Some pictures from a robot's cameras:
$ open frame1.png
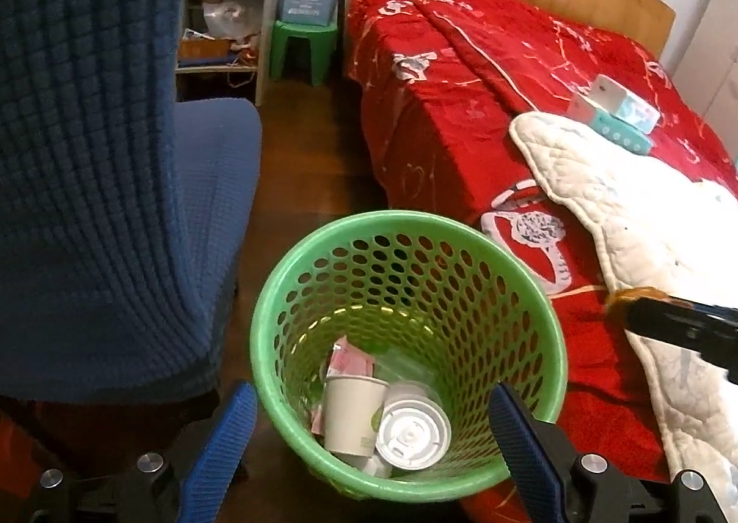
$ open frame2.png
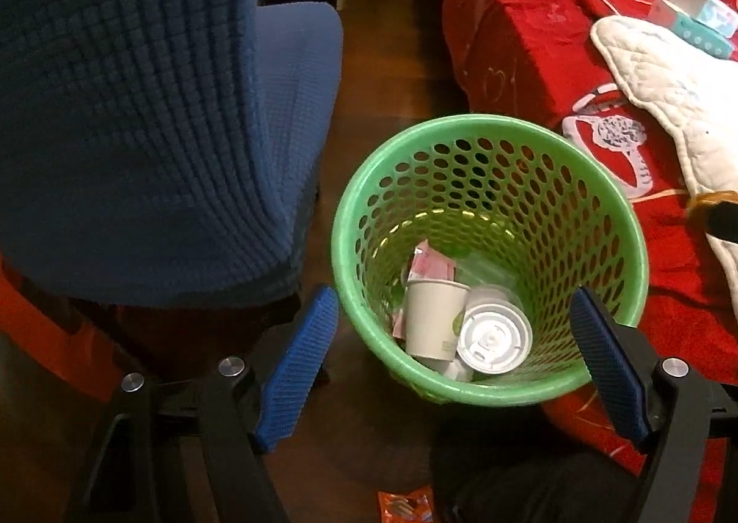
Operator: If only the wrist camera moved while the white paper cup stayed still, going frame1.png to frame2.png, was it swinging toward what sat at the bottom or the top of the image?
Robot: The bottom
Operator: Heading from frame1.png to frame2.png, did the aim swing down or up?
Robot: Down
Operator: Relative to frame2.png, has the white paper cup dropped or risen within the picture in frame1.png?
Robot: Dropped
